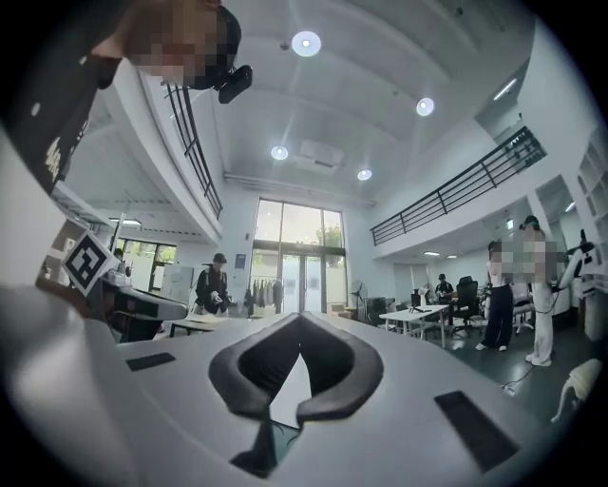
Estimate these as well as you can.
Which is closer to the camera if you compare the spot at (337, 238) and the spot at (234, 243)? Tell me briefly. The spot at (234, 243), it seems.
how far away is the spot at (340, 283) from the camera in this shot
Tell me briefly. Depth: 16.1 feet.
Kindly provide the distance between the spot at (337, 238) and the spot at (389, 295). Tell me briefly. Looks like 10.0 feet.
how far away is the spot at (389, 295) from the camera in this shot
Tell me briefly. The spot at (389, 295) sits about 15.8 feet away.
Roughly how far is the spot at (294, 232) from the spot at (294, 187) in the actual scene? Tell me briefly. My estimate is 5.2 feet.
Depth estimate for the spot at (294, 232), please. Tell me briefly. It's about 16.5 feet away.
